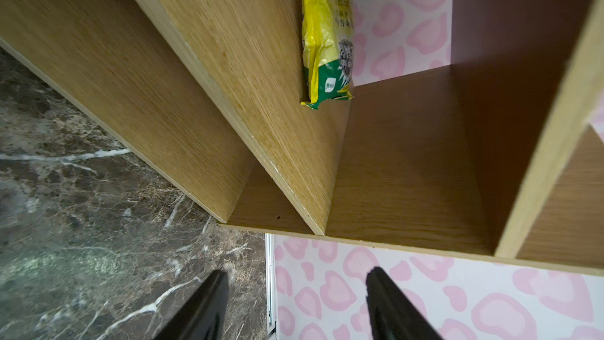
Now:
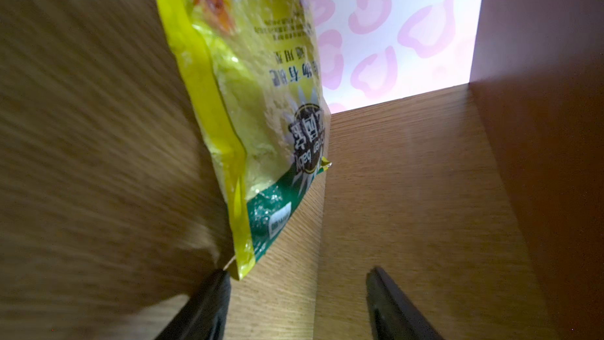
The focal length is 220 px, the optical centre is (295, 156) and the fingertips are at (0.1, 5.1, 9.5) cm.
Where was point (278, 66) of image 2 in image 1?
[337, 16]
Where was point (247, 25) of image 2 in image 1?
out of view
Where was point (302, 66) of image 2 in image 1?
[346, 20]
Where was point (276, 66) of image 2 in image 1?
[336, 16]
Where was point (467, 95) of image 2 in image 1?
[448, 72]
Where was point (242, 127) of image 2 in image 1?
[323, 29]
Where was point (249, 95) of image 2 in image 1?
[328, 16]
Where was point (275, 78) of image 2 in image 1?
[334, 18]
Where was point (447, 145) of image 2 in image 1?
[430, 98]
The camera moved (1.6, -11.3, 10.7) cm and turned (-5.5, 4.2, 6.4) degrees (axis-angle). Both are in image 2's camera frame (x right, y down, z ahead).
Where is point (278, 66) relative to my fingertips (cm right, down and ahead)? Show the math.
Same point in image 1: (337, 16)
Lens distortion: small, but non-square pixels can throw off triangulation
Estimated depth: about 9.0 cm
Right of the camera: about -0.7 cm
Down from the camera: about -3.4 cm
From the fingertips = (right, down, depth) - fingertips = (-0.7, -3.4, 9.0) - (0.1, 5.1, 9.5) = (-0.8, -8.5, -0.5) cm
Would closing now pinch that exact spot? no
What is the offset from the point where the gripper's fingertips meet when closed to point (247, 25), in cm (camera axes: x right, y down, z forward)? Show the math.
Same point in image 1: out of view, so can't triangulate
Estimated depth: about 7.6 cm
Right of the camera: about -1.7 cm
Down from the camera: about -4.2 cm
From the fingertips = (right, down, depth) - fingertips = (-1.7, -4.2, 7.6) - (0.1, 5.1, 9.5) = (-1.8, -9.3, -1.9) cm
Would closing now pinch that exact spot? no
